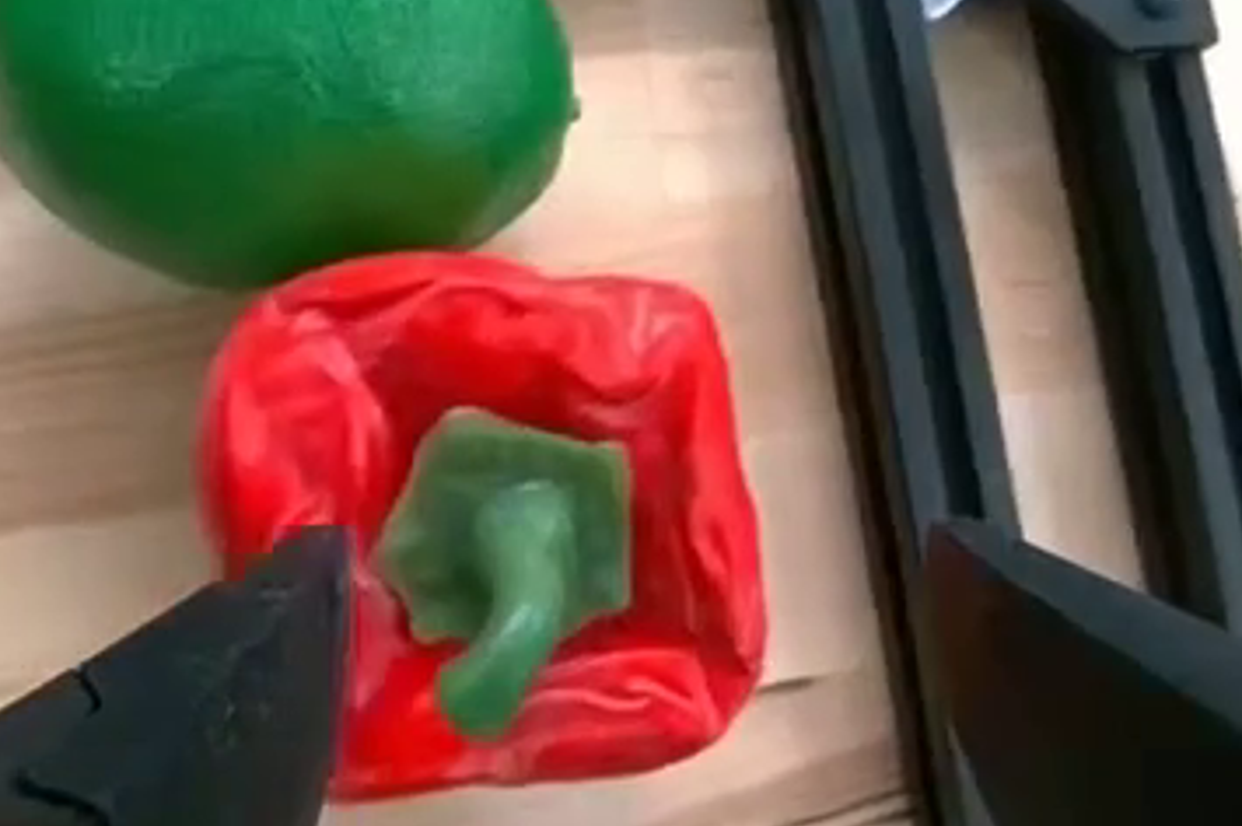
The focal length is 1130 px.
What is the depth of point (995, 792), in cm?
9.2
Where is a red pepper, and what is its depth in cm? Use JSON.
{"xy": [397, 337], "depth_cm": 13.2}
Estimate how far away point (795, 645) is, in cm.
20.6
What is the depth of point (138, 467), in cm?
19.1
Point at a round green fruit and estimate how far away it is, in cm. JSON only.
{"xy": [271, 61], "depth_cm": 14.4}
